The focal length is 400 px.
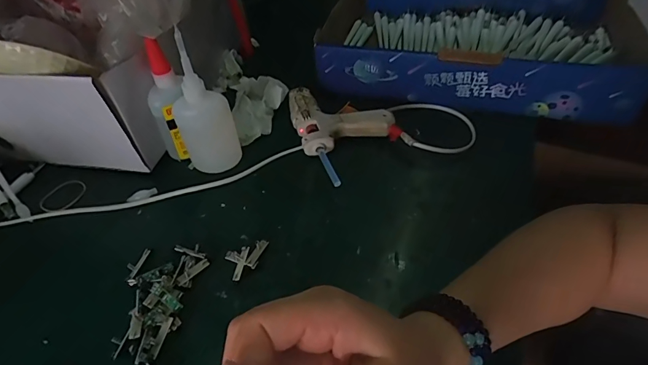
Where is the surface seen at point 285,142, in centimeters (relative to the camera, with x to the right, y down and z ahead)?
(-4.6, -4.8, 47.7)

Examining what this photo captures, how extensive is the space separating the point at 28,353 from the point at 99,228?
159 mm

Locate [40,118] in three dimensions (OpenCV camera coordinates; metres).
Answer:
(-0.299, -0.068, 0.420)

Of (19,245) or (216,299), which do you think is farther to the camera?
(19,245)

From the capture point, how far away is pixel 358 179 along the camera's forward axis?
0.422 metres

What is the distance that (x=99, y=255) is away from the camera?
0.494 metres

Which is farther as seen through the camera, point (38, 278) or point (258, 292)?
point (38, 278)

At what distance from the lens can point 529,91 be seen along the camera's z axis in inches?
18.11

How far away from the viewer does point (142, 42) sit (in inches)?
14.97

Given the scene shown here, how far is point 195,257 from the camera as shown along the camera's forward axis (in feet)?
1.206

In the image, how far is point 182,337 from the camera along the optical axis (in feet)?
1.049

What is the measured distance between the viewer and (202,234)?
1.279 feet

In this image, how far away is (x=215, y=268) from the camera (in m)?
0.359

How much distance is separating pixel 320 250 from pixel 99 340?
0.328m

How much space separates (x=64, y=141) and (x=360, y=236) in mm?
344

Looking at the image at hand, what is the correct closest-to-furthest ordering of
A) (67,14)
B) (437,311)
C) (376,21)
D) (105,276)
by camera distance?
1. (437,311)
2. (67,14)
3. (105,276)
4. (376,21)

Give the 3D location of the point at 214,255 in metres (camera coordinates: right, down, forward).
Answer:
(-0.102, 0.068, 0.370)

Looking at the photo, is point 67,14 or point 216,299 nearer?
point 216,299

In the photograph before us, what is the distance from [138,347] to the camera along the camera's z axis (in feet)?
1.009

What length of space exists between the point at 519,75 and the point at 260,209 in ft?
1.062

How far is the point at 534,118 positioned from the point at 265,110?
33.2 cm

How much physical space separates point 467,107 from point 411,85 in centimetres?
7.6

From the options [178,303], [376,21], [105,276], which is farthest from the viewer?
[376,21]
